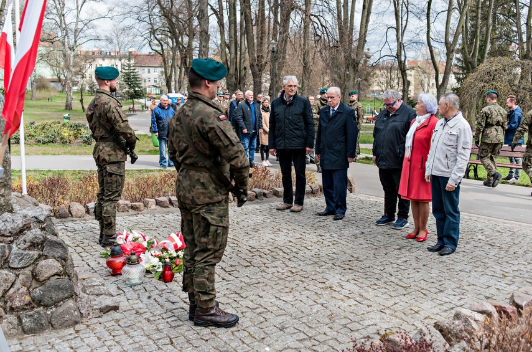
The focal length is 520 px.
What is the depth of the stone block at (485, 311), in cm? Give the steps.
Opposite edges: (469, 304), (498, 317)
Real span ~ 24.7 cm
Span in the image = sqrt((498 - 469)**2 + (317 - 304)**2) = 32 px
Distance from the camera = focal length * real span / span in the image = 520 * 24.7 / 32 = 401.4 cm
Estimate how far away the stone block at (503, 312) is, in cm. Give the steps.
Opposite edges: (489, 303), (517, 311)
Real span ~ 22.9 cm
Span in the image = sqrt((517 - 489)**2 + (311 - 303)**2) = 29 px
Distance from the camera = focal length * real span / span in the image = 520 * 22.9 / 29 = 410.6 cm
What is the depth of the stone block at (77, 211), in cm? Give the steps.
Opposite edges: (68, 209), (85, 209)
Real span ~ 25.8 cm
Span in the image = 85 - 68 = 17 px
Distance from the camera = focal length * real span / span in the image = 520 * 25.8 / 17 = 789.2 cm
